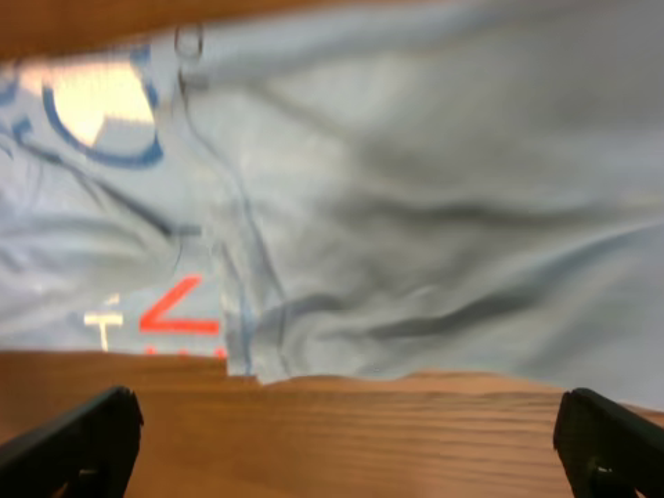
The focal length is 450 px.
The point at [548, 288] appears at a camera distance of 192 millimetres.
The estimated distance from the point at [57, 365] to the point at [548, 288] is 334 millimetres.
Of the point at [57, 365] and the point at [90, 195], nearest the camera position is the point at [90, 195].
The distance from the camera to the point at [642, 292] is 180 millimetres.
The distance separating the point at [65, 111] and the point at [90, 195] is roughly 46 millimetres.
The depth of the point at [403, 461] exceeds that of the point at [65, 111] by 40 millimetres.
